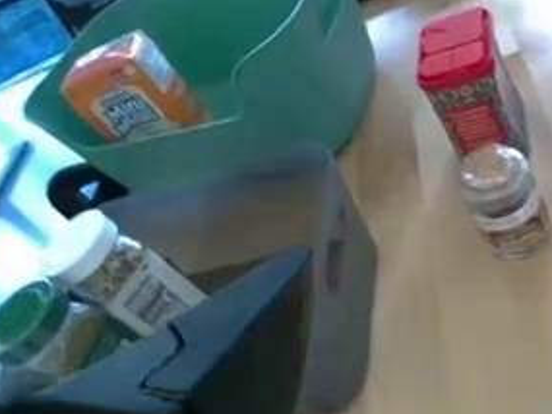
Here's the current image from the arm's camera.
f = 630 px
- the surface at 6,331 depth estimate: 14 in
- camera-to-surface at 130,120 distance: 21 in
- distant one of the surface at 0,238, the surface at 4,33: The surface at 4,33
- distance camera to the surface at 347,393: 13 in
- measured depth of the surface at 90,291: 15 in
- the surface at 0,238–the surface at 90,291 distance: 103 in
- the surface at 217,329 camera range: 3 in
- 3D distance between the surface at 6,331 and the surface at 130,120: 9 in
